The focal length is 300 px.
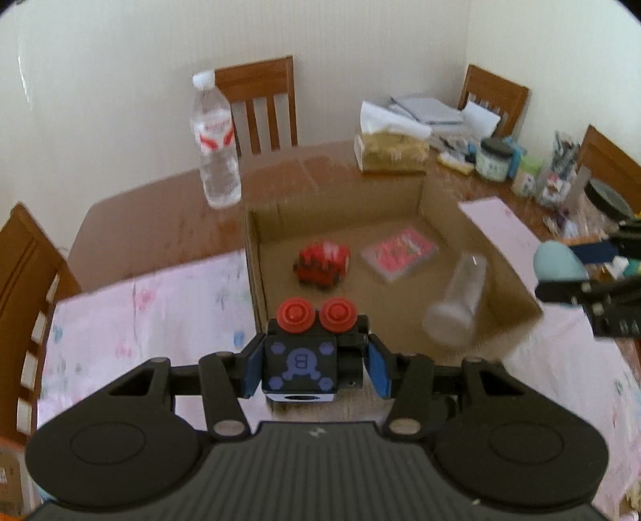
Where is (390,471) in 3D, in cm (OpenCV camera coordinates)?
(1.4, 3.8, 4.6)

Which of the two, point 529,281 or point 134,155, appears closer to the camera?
point 529,281

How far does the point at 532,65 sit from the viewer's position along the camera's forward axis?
0.76 meters

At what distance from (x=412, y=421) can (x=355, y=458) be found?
0.02 meters

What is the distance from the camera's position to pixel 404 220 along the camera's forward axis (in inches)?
15.92

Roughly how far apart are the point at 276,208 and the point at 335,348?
0.25 metres

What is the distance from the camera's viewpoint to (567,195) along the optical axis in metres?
0.43

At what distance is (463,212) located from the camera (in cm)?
31.5

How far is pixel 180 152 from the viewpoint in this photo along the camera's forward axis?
1074mm

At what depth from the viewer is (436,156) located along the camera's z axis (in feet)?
1.87

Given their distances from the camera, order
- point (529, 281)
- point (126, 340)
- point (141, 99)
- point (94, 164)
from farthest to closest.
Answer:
point (94, 164)
point (141, 99)
point (529, 281)
point (126, 340)

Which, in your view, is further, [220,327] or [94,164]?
[94,164]

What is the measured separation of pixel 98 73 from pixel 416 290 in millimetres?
1257

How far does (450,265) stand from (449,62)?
1386mm

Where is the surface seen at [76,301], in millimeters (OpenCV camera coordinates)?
(-347, 46, 325)

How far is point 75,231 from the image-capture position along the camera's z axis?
3.566 ft

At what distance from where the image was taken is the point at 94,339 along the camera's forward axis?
0.943 ft
